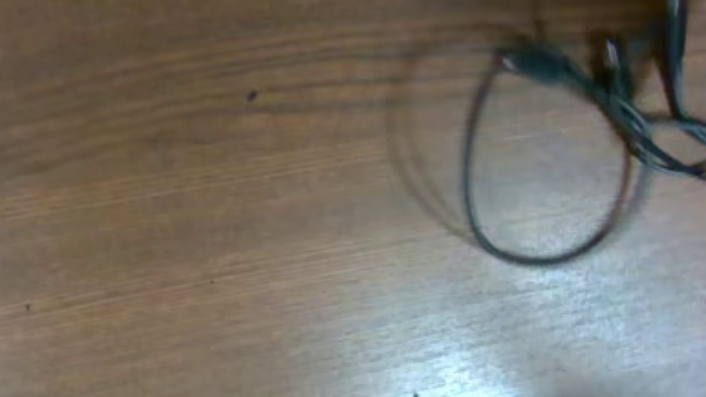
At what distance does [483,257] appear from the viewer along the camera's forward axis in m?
0.33

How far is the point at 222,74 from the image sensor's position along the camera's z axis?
0.26 meters

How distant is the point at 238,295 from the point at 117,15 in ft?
0.45

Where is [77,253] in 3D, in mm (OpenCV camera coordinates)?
(-123, 24, 251)

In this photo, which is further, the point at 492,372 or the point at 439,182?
the point at 492,372

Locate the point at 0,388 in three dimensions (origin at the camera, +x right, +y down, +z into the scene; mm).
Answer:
(-162, 87, 249)

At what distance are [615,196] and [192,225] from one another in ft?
0.76

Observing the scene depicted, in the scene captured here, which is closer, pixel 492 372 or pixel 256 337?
pixel 256 337

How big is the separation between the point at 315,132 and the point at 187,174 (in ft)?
0.20

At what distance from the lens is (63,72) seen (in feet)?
0.78

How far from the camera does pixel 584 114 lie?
12.96 inches

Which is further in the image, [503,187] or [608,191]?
[608,191]

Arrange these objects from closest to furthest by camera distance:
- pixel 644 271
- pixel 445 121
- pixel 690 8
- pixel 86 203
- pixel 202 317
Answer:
pixel 86 203 → pixel 202 317 → pixel 445 121 → pixel 690 8 → pixel 644 271

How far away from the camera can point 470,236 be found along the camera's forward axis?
12.60 inches

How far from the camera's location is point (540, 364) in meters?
0.35

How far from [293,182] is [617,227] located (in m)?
0.19

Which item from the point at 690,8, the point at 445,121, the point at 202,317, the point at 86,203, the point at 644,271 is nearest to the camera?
the point at 86,203

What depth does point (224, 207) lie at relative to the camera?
271 millimetres

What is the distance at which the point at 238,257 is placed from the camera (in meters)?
0.28

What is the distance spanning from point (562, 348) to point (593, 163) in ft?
0.35

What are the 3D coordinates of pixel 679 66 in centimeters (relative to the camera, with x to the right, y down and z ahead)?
(17.0, -6.9, 34.3)

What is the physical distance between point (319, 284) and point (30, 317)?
13.7cm

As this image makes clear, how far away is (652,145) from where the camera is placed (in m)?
0.35
